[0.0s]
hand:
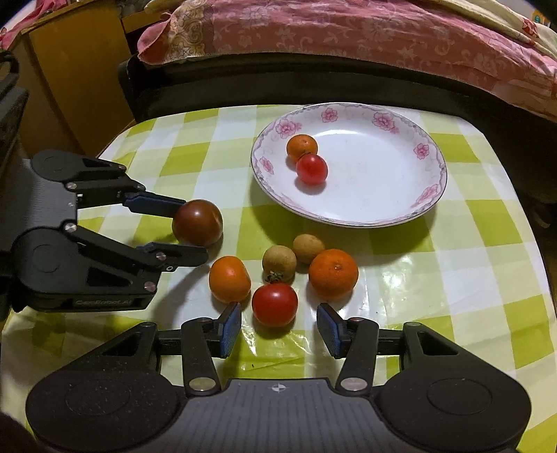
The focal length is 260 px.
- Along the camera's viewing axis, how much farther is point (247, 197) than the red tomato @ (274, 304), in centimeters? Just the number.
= 8
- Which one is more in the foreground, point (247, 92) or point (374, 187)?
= point (374, 187)
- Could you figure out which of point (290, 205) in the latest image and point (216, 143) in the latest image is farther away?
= point (216, 143) in the latest image
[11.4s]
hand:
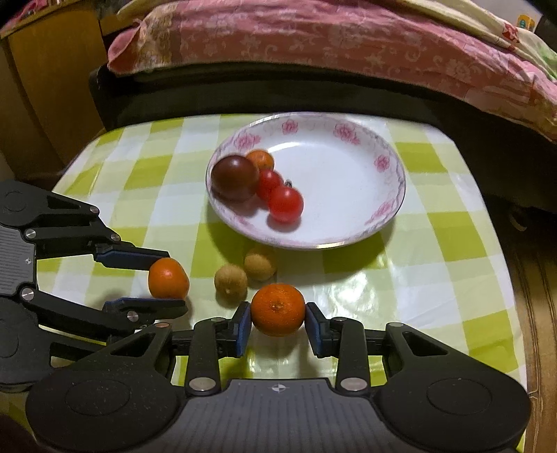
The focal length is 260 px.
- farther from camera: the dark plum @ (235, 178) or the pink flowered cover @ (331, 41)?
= pink flowered cover
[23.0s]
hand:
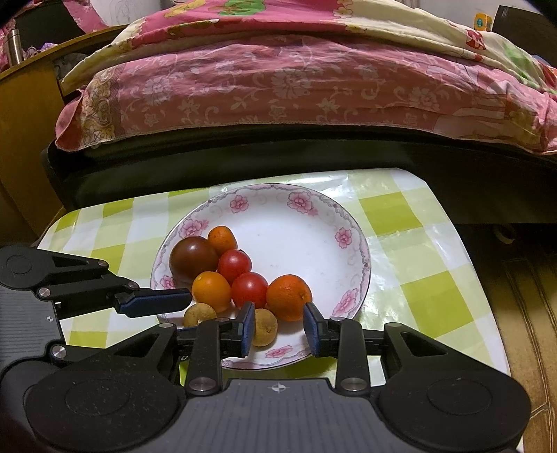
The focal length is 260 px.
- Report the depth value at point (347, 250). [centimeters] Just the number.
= 21
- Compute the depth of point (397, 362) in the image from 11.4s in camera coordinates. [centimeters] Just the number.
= 7
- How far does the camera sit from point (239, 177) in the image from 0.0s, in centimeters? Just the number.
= 26
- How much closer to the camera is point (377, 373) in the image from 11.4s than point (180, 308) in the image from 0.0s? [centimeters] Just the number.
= 4
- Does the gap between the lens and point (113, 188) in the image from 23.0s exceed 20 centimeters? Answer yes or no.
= Yes
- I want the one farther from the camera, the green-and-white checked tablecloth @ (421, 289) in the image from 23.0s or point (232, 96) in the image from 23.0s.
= point (232, 96) in the image from 23.0s
